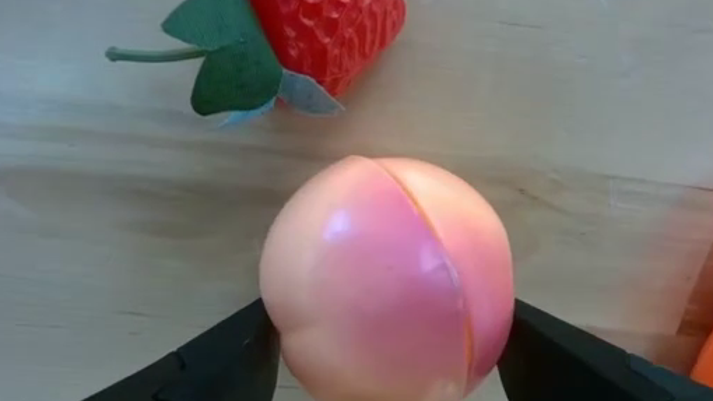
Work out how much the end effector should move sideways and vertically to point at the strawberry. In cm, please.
1.5 to the left, 6.3 up
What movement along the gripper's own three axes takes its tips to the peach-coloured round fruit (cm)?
0.5 to the left, 1.8 up, 2.5 back
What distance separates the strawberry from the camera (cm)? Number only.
7.3
